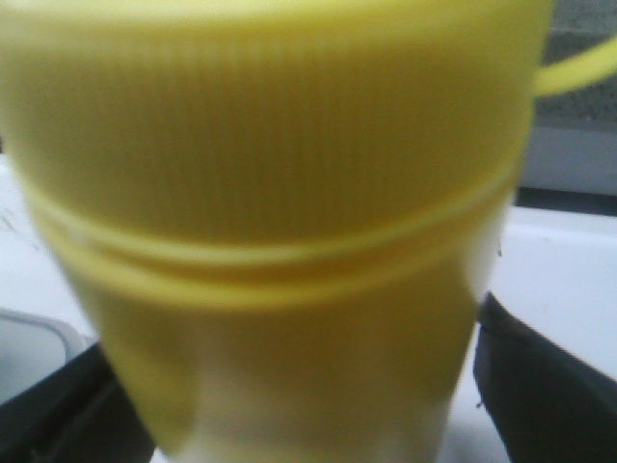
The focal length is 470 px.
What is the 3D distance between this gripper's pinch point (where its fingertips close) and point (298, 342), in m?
0.015

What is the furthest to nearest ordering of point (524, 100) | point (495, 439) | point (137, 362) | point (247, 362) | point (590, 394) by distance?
1. point (524, 100)
2. point (495, 439)
3. point (247, 362)
4. point (137, 362)
5. point (590, 394)

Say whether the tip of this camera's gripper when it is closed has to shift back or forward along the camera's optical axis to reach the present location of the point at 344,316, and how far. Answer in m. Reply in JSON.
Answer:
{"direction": "forward", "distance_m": 0.019}

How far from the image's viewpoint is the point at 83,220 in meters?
0.180

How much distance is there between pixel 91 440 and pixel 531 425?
8.0 centimetres

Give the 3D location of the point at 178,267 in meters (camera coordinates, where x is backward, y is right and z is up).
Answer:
(-0.156, -0.042, -0.016)

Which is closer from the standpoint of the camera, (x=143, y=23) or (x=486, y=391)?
(x=486, y=391)

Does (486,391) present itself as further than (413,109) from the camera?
No

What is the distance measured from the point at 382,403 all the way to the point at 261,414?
4.0 centimetres

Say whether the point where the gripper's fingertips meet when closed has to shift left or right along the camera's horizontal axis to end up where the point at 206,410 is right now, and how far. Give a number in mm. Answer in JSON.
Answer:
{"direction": "left", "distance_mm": 28}

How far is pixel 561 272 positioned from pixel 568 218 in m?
0.038

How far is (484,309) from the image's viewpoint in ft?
0.387

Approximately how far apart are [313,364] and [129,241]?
7.9 cm

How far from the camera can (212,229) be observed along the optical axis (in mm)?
154

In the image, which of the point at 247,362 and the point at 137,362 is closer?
the point at 137,362

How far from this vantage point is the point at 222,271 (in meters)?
0.151

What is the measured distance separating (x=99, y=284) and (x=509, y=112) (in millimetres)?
171

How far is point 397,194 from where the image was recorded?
165mm

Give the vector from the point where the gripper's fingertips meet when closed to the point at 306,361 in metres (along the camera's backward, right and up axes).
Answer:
(-0.012, -0.003, -0.006)

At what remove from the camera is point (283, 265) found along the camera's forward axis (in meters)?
0.150

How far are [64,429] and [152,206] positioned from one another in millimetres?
90

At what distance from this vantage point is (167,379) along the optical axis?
0.389 ft

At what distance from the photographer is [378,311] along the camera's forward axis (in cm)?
14.7

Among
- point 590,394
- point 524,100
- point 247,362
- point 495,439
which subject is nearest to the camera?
point 590,394

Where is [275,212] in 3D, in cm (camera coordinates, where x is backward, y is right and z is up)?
(-15.2, -1.0, 0.2)

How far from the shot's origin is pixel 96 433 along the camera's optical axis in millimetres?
87

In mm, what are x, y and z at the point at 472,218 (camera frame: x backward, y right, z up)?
(-184, 65, 1)
